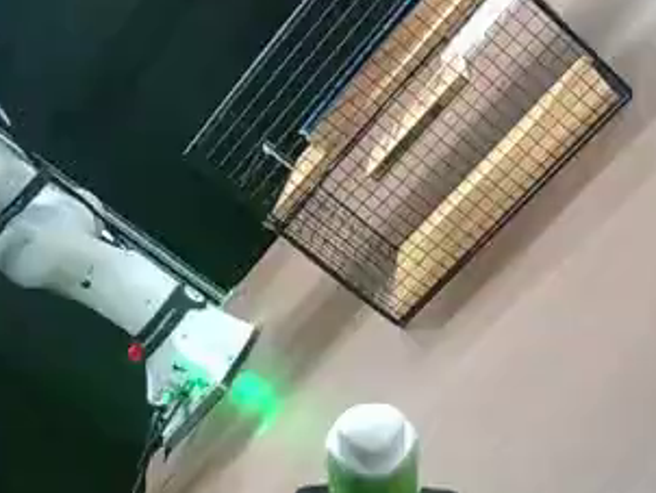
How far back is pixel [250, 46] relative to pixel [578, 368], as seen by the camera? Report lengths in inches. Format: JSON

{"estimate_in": 48.5}

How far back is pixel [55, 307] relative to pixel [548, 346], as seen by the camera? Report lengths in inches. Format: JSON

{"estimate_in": 34.6}

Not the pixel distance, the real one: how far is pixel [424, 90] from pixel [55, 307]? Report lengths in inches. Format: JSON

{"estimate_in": 31.6}

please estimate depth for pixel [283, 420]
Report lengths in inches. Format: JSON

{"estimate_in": 36.7}

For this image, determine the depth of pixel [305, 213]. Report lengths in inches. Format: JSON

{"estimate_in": 33.9}

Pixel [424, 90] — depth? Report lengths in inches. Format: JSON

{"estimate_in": 33.9}

